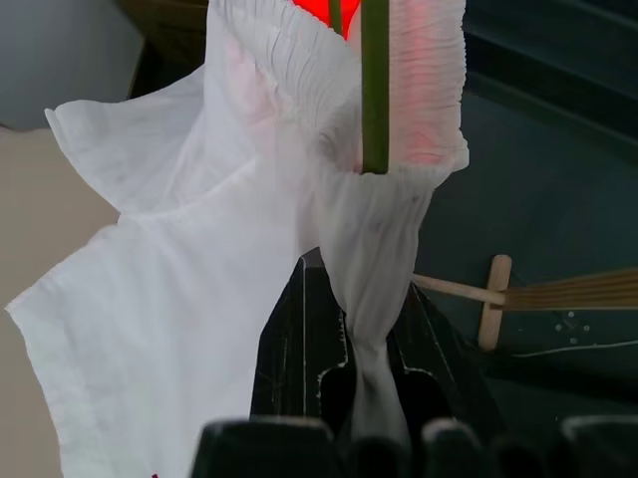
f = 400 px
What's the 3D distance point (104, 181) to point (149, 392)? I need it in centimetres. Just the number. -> 15.4
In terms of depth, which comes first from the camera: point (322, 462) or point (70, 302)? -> point (322, 462)
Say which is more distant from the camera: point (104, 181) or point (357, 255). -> point (104, 181)
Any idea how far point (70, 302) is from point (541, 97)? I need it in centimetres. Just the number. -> 113.2
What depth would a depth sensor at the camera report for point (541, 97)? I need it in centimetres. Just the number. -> 100.6
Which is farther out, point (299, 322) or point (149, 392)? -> point (149, 392)
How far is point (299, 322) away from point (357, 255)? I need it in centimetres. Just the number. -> 1.4
